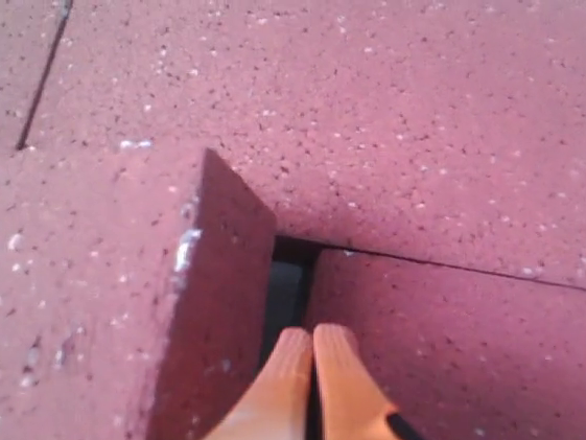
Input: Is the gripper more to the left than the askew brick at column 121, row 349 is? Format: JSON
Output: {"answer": false}
